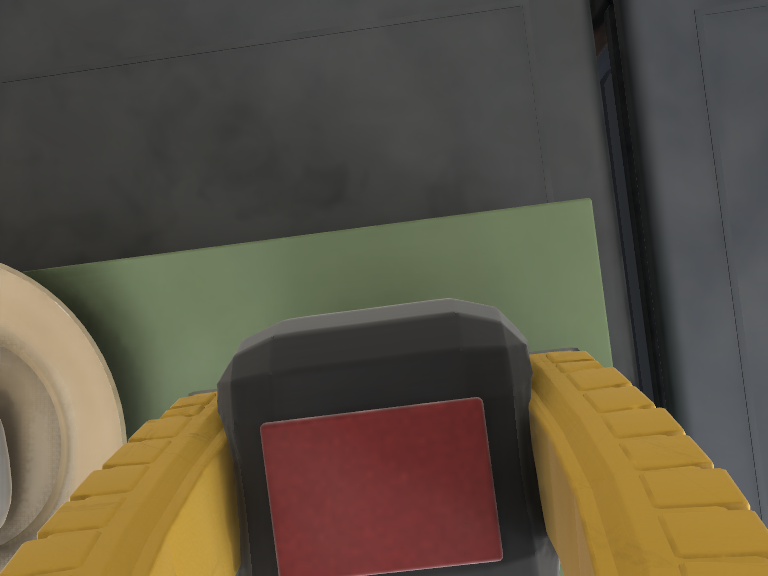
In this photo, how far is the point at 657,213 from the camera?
1.031 feet

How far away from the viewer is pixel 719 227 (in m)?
0.31

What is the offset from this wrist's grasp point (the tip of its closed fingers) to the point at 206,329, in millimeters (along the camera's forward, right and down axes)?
(53, -56, -21)

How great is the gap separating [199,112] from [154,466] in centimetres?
24.3

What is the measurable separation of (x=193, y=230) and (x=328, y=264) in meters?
0.14

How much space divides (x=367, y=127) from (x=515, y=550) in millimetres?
238

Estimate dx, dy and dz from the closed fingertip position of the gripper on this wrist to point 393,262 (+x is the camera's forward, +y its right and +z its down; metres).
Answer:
(0.050, 0.002, -0.042)

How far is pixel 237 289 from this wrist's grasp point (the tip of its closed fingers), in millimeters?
78

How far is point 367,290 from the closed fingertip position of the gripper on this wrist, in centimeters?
6.0

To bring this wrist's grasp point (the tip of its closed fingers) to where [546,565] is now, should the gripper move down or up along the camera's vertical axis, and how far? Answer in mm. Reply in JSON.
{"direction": "down", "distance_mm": 20}

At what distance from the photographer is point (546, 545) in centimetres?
13.7

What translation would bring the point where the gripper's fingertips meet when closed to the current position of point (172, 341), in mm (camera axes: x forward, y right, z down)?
(54, -67, -17)

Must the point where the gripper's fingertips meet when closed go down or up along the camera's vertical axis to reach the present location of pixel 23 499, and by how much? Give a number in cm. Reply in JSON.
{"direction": "down", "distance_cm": 3.2}

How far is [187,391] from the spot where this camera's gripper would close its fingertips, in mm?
82

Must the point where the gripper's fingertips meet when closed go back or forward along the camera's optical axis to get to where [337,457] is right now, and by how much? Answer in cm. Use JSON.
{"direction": "back", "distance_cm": 3.5}

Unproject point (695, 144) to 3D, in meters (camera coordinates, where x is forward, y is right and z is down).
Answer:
(0.312, 0.139, -0.064)

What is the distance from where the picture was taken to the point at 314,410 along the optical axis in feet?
0.43

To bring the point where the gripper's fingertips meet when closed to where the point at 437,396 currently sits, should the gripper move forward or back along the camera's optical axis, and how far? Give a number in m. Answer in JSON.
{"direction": "back", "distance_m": 0.034}

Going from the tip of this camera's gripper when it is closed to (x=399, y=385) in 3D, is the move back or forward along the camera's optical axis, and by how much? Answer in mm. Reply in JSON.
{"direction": "back", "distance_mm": 33}

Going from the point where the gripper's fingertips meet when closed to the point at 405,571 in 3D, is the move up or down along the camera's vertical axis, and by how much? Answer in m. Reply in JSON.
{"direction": "down", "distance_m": 0.019}
